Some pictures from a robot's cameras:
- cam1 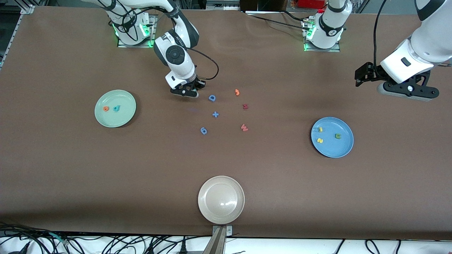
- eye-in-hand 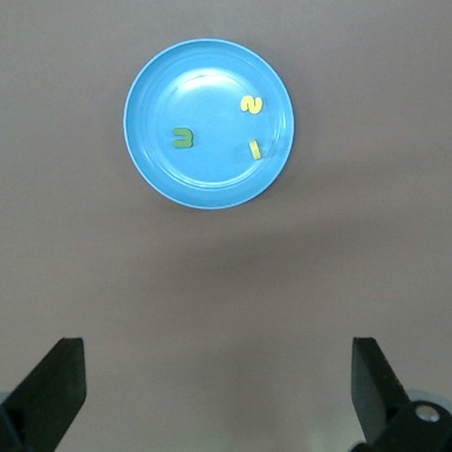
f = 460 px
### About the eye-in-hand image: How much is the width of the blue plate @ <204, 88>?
That'd be about 19.7 centimeters.

